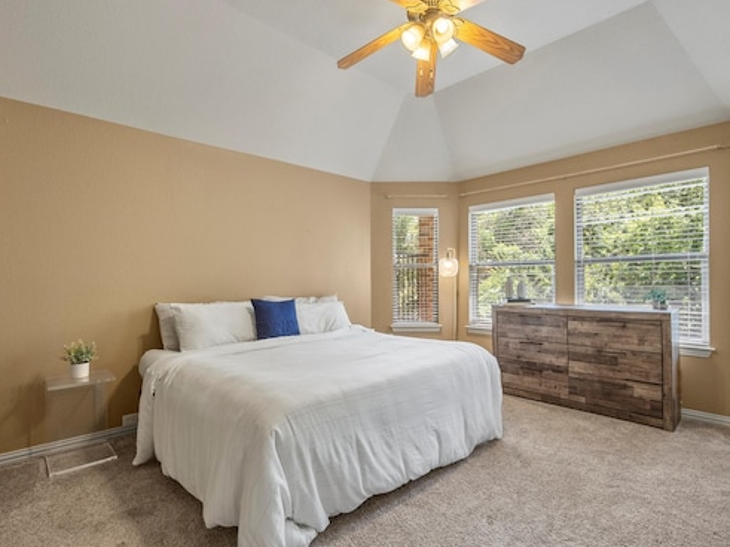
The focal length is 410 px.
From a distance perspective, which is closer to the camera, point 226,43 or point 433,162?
point 226,43

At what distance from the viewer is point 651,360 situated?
312 cm

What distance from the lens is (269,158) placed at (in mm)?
4224

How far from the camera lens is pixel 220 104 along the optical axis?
356 centimetres

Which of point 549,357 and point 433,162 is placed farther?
point 433,162

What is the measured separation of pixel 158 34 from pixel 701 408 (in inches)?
200

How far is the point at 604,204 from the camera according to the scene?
3.93m

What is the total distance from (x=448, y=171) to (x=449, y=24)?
281cm

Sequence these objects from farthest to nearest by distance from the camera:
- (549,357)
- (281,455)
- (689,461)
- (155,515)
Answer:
(549,357), (689,461), (155,515), (281,455)

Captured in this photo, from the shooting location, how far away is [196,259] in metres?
3.73

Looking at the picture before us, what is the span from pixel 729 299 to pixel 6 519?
196 inches

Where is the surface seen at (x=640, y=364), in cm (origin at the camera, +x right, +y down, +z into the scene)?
(222, 74, 318)

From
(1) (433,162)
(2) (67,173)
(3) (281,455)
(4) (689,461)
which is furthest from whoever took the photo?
(1) (433,162)

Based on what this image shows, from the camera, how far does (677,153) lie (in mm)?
3420

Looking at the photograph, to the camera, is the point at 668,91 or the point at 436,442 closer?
the point at 436,442

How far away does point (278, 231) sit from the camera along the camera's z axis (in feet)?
14.1

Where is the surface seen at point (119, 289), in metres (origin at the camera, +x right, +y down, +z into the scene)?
(-1.91, 0.13, 3.32)

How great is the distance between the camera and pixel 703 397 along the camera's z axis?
3270 millimetres

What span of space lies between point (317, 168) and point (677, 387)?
398 centimetres

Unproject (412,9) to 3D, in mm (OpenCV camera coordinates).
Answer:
(276, -1484, 2317)

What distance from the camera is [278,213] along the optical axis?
14.1 ft

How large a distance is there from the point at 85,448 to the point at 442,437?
2577 mm

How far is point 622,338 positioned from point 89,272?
4.22m
